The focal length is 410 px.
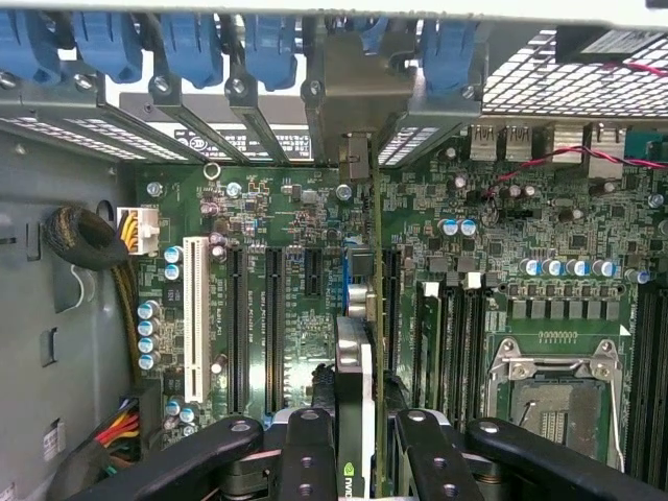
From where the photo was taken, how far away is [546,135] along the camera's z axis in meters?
0.198

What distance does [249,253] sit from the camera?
0.724ft

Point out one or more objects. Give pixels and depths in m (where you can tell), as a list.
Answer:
- gpu (355, 365)
- green motherboard (293, 209): 0.220 m
- bare processor socket (553, 397): 0.228 m

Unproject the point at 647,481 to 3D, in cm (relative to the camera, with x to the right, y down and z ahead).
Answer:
(17.9, 12.9, 23.3)

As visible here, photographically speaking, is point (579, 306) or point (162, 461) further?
point (579, 306)

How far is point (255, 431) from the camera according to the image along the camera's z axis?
0.099 m

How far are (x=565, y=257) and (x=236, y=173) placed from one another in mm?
184

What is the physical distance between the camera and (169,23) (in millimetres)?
92

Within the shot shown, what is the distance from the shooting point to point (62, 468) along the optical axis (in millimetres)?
166

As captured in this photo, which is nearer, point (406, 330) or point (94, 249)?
point (94, 249)

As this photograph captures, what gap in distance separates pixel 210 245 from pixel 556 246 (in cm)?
18.7

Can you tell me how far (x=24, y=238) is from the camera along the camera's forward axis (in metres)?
0.148

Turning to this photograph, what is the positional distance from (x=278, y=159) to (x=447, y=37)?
0.397ft

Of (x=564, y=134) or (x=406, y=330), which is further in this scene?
(x=406, y=330)

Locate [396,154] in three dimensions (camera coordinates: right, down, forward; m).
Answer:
(0.027, -0.043, 0.177)

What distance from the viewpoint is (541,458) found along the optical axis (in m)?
0.084

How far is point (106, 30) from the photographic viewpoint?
9.3 centimetres

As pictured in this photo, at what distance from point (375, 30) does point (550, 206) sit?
0.168 m
